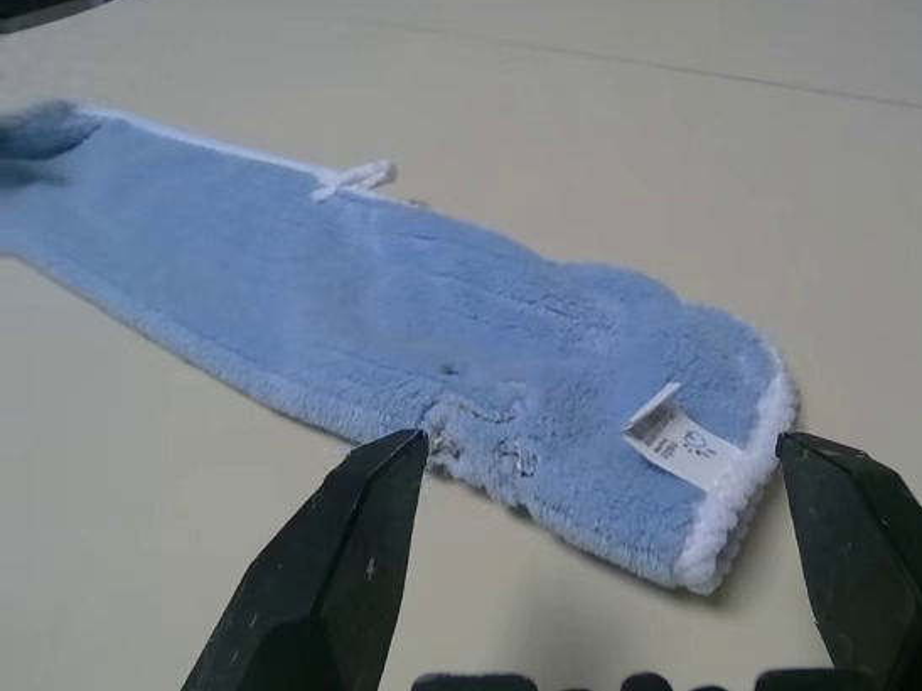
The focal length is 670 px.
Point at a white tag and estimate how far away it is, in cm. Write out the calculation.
Pixel: (671, 439)
Edge pixels: (645, 403), (714, 479)
Size in pixels = √((714 - 645)² + (479 - 403)²) = 103 px
Physical size ≈ 3.0 cm
Depth = focal length · physical size / size in pixels = 670 · 3.0 / 103 = 19.5 cm
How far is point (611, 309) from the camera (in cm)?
23.7
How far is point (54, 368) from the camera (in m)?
0.273
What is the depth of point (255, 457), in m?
0.229
